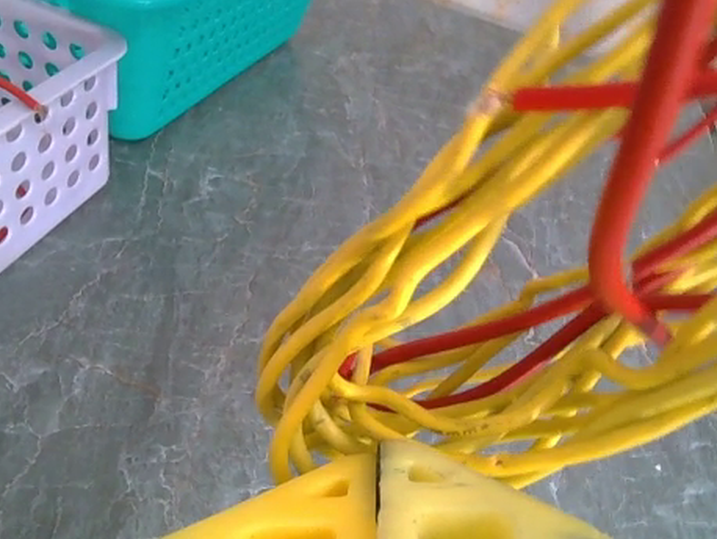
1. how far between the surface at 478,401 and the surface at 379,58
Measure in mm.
About 417 mm, straight-line.
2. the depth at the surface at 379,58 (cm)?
That's 48.1 cm.
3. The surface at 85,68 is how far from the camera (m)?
I'd say 0.247 m.
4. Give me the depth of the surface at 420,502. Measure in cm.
7.4 cm, roughly.
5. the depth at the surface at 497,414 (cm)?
Close to 10.6 cm.
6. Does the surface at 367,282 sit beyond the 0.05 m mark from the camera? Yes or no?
Yes.
